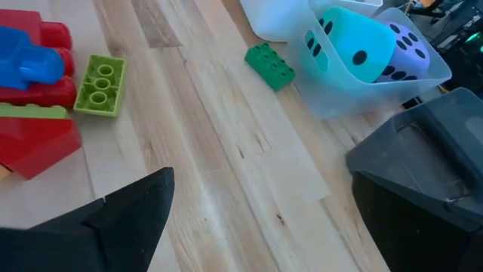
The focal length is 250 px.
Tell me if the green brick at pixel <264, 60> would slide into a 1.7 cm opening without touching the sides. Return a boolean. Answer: false
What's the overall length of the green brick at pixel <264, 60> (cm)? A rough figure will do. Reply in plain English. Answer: The maximum extent of the green brick at pixel <264, 60> is roughly 6 cm.
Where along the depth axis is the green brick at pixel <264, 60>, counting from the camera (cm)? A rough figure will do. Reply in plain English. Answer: Relative to the camera, the green brick at pixel <264, 60> sits at a depth of 31 cm.
